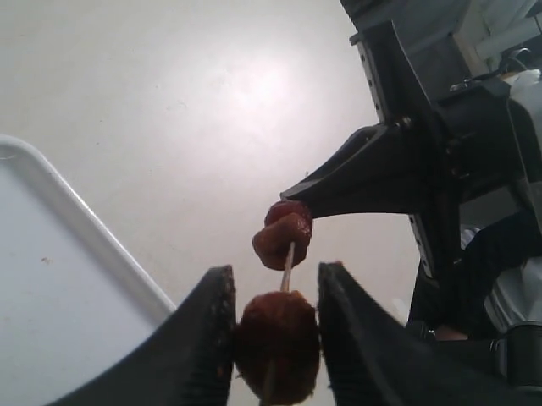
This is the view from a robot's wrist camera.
Pixel (488,61) lies at roughly 150.0 cm from the camera.
As the crow flies, pixel (395,110) to pixel (98,219) is 22.2 cm.
In the real scene, pixel (488,61) and pixel (220,57) are separated by 135.9 cm, point to point.
Pixel (220,57) sits 46.7 cm from the camera.
